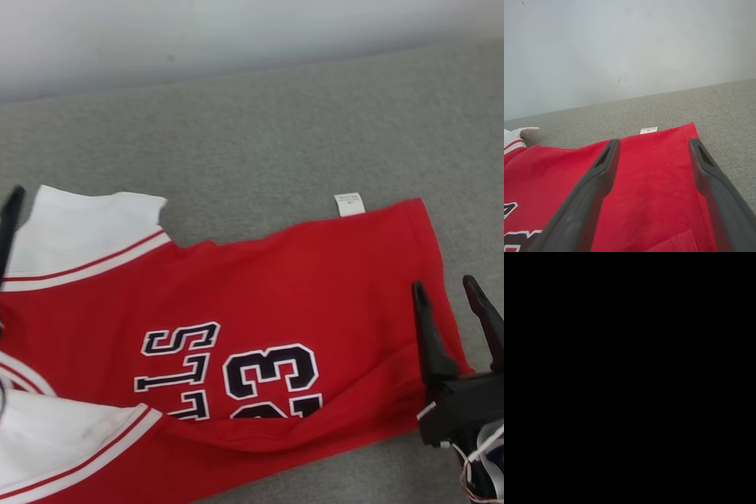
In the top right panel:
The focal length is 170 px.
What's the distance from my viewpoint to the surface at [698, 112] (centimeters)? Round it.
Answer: Close to 27 cm.
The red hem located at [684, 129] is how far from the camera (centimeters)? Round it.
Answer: 22 cm.
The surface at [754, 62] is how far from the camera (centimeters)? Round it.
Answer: I'd estimate 45 cm.
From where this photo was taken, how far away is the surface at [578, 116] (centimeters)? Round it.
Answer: Approximately 35 cm.
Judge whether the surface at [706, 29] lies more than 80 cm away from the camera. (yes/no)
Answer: no
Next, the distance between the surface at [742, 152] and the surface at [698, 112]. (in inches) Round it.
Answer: roughly 4 in
